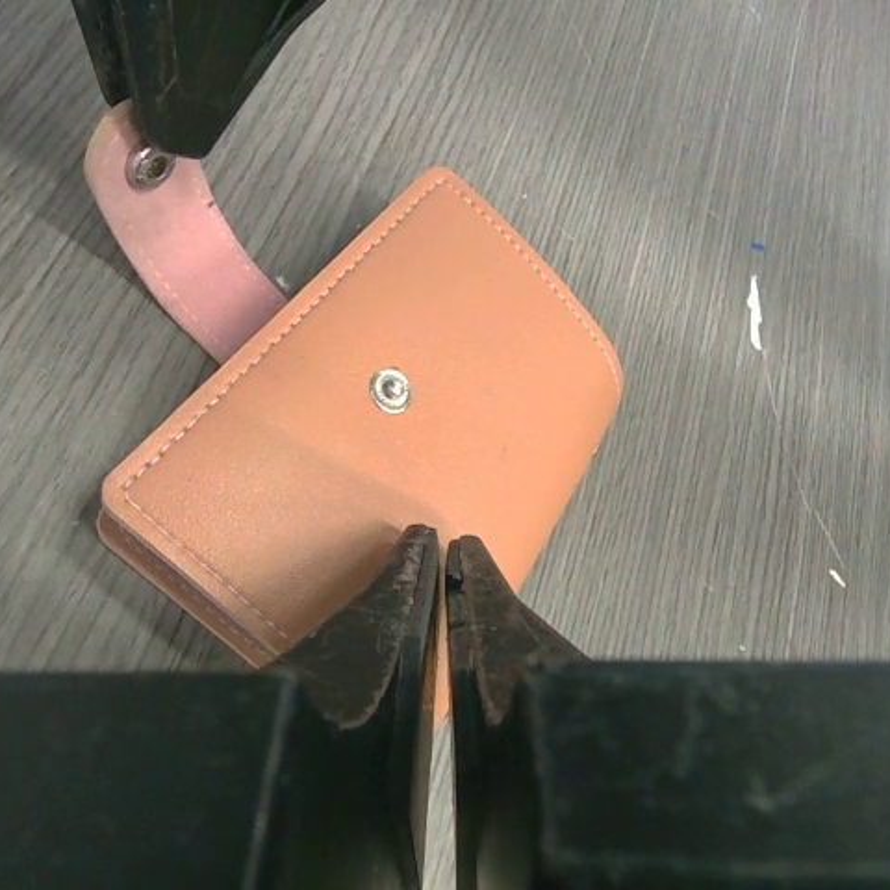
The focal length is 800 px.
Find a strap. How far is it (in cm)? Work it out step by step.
Position in the image: (208, 286)
Opposite edges: (130, 259), (216, 204)
Size in the image = sqrt((216 - 130)**2 + (259 - 204)**2) = 102 px
True size ~ 2.1 cm
Depth = focal length * true size / size in the image = 800 * 2.1 / 102 = 16.5 cm
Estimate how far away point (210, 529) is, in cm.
13.3
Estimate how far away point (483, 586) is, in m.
0.11
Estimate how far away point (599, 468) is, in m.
0.21
